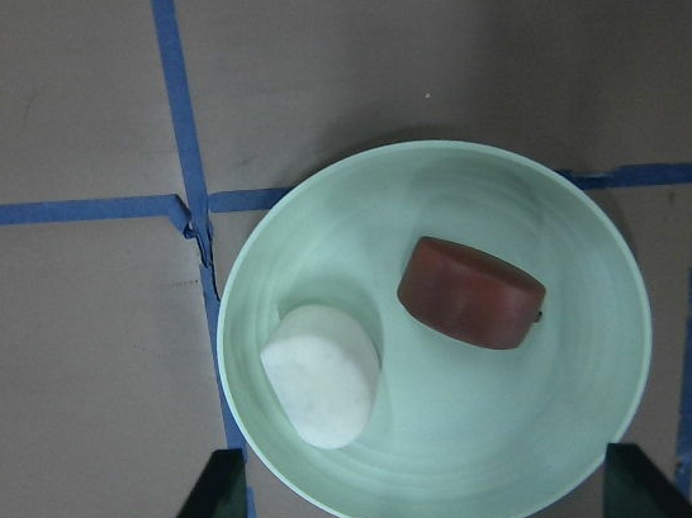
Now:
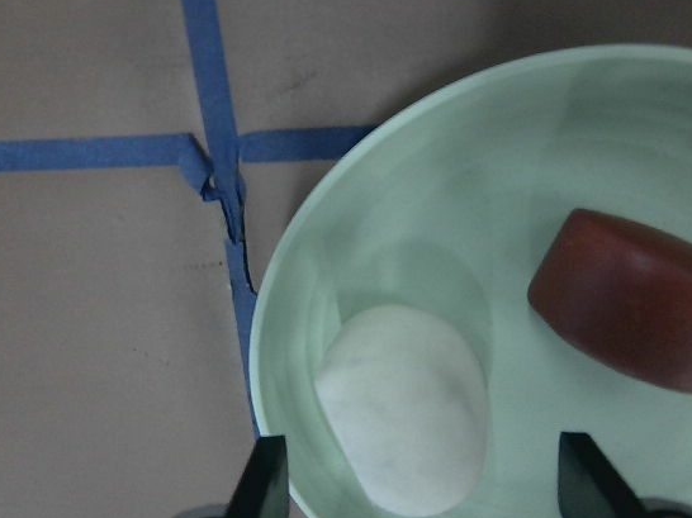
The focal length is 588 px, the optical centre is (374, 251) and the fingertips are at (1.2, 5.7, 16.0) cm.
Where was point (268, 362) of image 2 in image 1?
[229, 347]
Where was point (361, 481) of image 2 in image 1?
[293, 423]
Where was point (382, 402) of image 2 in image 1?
[303, 363]
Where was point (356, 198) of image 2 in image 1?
[285, 233]
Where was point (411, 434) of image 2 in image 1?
[322, 385]
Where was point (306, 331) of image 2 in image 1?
[255, 326]
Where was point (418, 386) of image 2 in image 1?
[326, 352]
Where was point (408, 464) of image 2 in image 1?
[322, 406]
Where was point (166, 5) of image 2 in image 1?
[161, 115]
